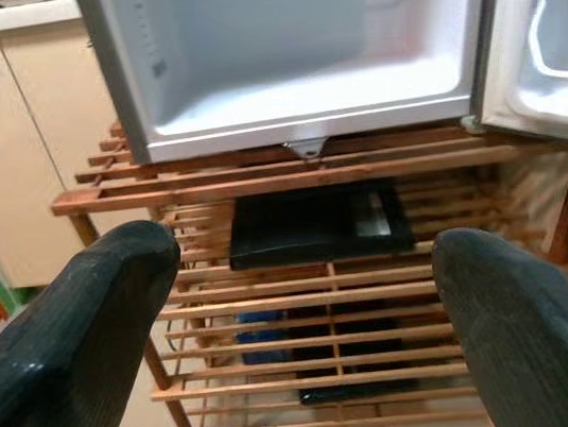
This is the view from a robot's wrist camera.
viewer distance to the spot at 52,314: 6.1 centimeters
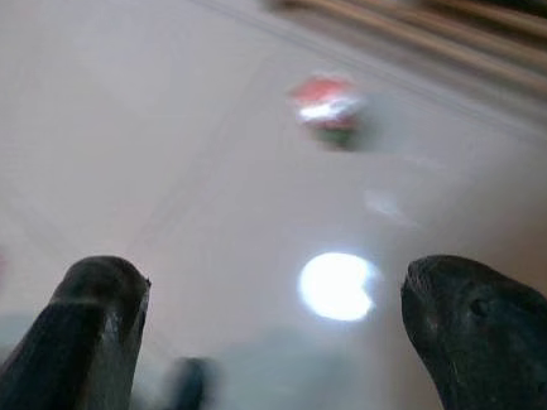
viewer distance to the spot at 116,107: 99.7 centimeters
